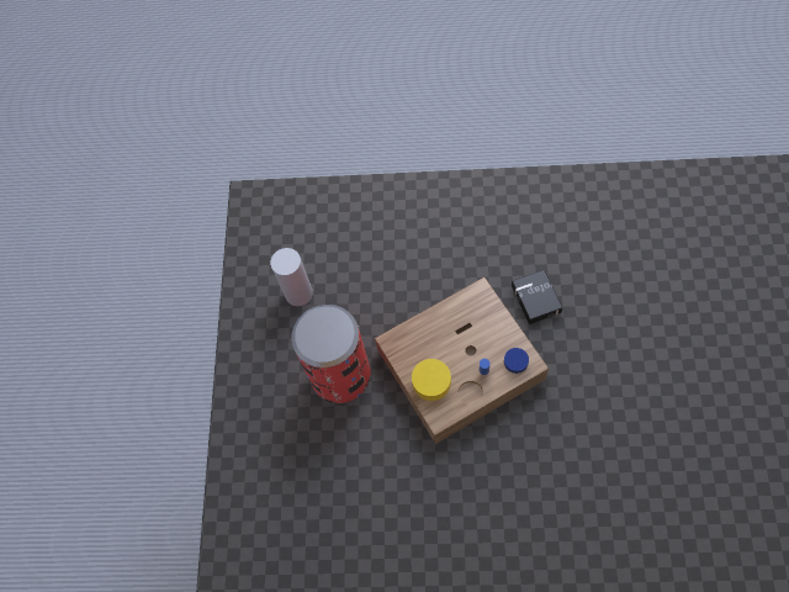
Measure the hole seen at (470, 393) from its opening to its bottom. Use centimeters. Approx. 0.5 centimetres
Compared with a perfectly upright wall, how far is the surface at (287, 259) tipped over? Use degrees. Approx. 90°
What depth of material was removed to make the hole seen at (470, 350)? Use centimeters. Approx. 0.9 centimetres
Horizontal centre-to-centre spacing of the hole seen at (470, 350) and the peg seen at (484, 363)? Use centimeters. Approx. 2.6 centimetres
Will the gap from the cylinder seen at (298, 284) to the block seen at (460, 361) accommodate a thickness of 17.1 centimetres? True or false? False
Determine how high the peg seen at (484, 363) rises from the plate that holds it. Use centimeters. Approx. 2.0 centimetres
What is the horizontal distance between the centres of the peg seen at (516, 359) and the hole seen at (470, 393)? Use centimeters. Approx. 5.9 centimetres
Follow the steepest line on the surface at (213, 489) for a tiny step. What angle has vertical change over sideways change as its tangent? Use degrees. Approx. 0°
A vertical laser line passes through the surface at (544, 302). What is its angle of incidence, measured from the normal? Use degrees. Approx. 0°
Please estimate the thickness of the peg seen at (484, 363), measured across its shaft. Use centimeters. Approx. 1.1 centimetres
